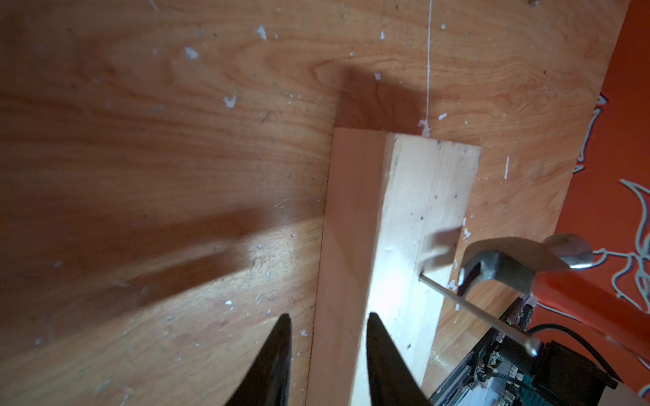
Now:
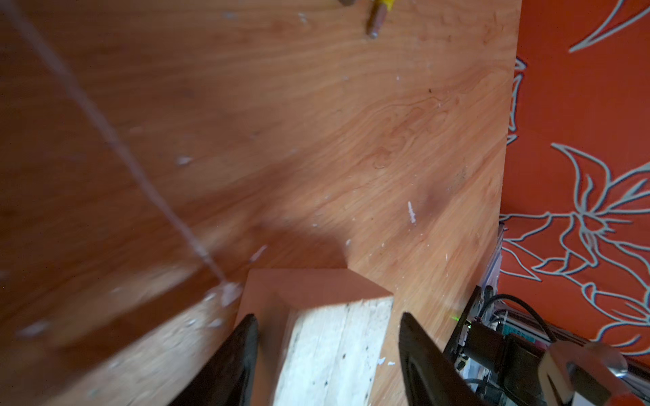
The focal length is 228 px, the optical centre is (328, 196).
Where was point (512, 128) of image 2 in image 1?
[580, 159]
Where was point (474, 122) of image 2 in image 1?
[560, 124]
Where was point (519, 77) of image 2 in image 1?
[598, 111]
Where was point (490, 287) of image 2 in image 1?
[529, 306]
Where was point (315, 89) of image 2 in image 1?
[496, 23]
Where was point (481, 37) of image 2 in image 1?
[584, 50]
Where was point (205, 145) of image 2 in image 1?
[451, 23]
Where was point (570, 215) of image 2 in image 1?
[628, 256]
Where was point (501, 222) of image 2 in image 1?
hidden
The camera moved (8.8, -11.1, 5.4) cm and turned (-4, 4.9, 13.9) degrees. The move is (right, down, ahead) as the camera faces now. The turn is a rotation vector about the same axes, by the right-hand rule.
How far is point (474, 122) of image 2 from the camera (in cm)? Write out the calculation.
Match in image 1: (560, 124)
Lens distortion: small
Without the rotation = (560, 124) rotated by (4, -4.9, -13.9) degrees = (506, 63)
Disparity in y = 63 − 122 = -59 px
Pixels from centre = 63 − 196 = -133 px
Depth = (focal length × move down − pixels from centre × move ahead) ÷ disparity = (228 × (-11.1) − (-133) × 5.4) ÷ (-59) = (-2530.8 − (-718.2)) ÷ (-59) = -1812.6 ÷ (-59) = 30.7 cm
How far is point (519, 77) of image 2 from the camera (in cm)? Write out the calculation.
Match in image 1: (598, 111)
Lens distortion: small, but non-square pixels can throw off triangulation
Estimated depth ≈ 47.8 cm
